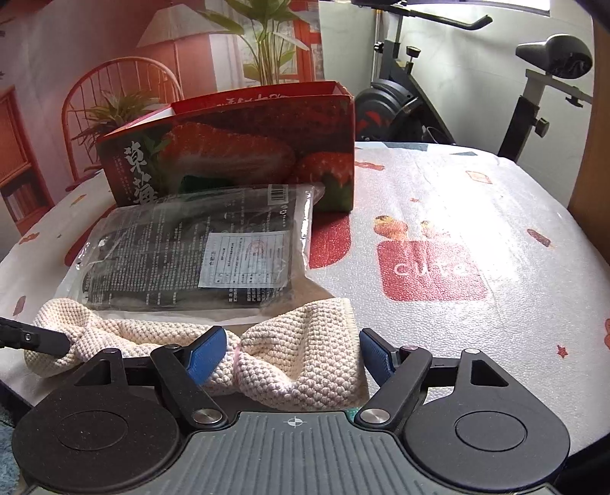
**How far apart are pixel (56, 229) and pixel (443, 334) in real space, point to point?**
about 59.4 cm

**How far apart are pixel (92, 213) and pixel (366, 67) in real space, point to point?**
about 140.4 cm

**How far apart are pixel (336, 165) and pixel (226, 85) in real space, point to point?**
about 72.2 cm

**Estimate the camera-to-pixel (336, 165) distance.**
about 27.3 cm

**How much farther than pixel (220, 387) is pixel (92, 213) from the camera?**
about 27.5 cm

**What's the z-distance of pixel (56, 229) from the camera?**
about 39.0 cm

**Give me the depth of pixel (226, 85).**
about 75.6 cm

